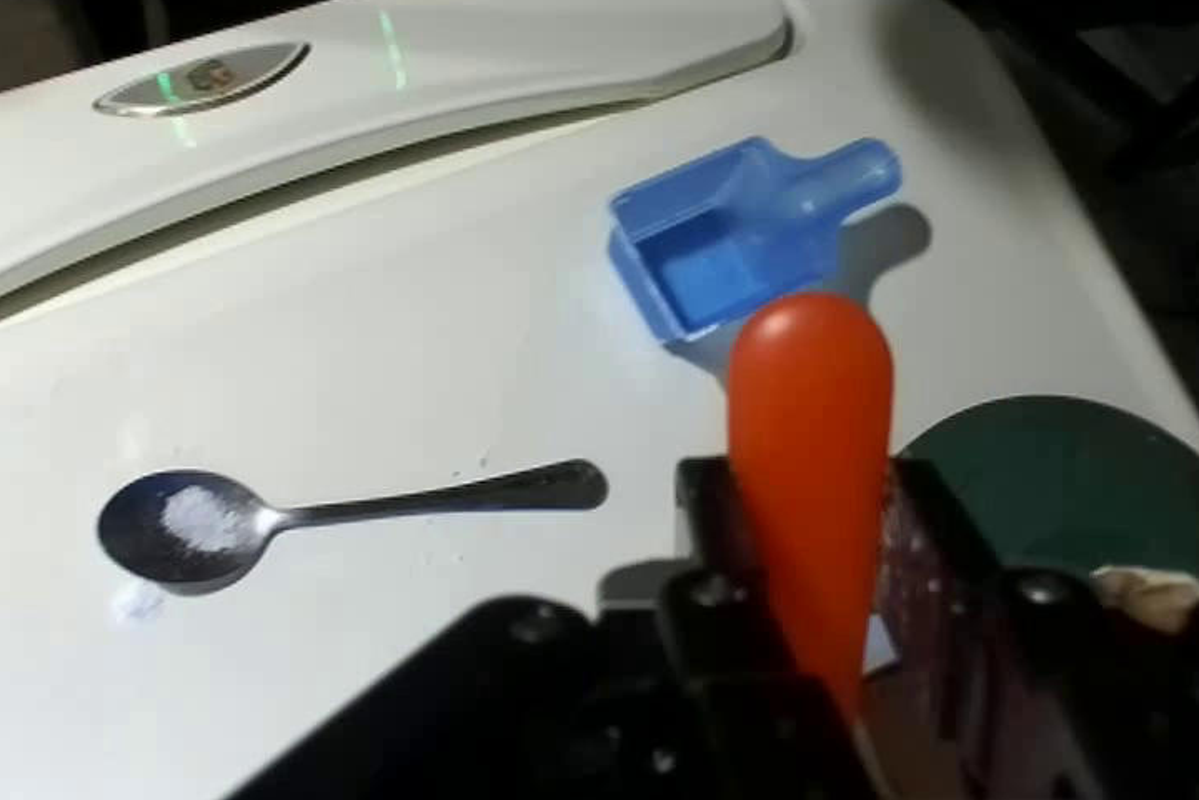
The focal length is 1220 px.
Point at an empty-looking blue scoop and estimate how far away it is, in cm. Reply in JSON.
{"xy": [726, 227], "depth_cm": 50.6}
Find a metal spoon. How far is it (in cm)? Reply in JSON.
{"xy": [187, 527], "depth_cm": 42.3}
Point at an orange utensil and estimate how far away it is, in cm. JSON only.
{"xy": [808, 352], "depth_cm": 15.6}
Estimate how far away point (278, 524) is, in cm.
43.2
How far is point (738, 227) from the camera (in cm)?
50.4
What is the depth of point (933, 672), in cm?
14.2
